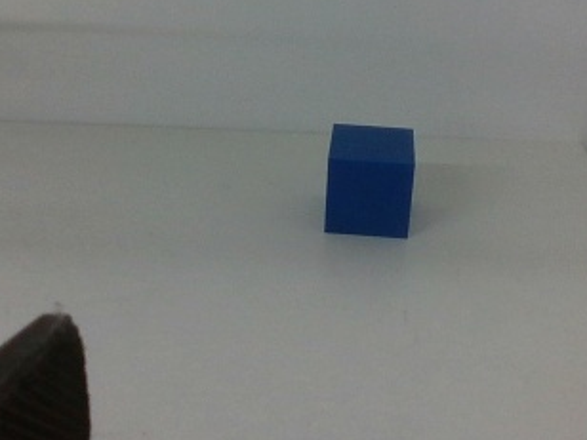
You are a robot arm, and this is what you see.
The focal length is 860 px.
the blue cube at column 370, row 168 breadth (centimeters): 4.8
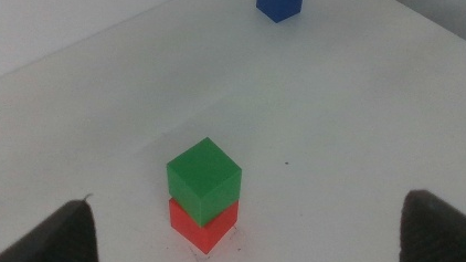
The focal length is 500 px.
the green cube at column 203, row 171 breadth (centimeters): 6.6
